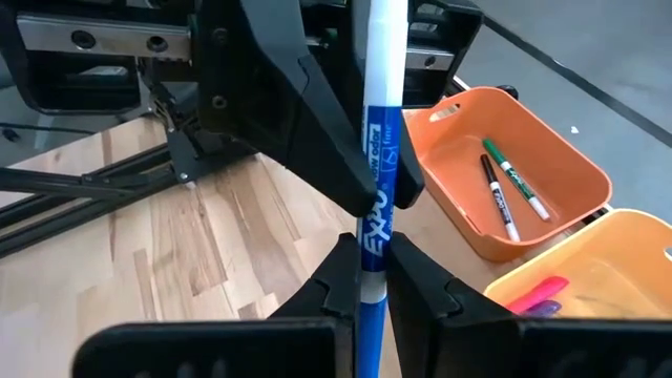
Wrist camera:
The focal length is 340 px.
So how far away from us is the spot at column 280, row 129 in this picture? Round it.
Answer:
Its depth is about 11cm.
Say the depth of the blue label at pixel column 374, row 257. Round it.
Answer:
Looks like 9cm.
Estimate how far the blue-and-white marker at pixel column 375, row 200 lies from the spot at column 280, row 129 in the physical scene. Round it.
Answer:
My estimate is 4cm.
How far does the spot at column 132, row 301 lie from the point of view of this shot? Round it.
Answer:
Looks like 40cm.
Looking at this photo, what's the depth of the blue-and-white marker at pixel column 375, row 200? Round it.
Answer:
9cm.
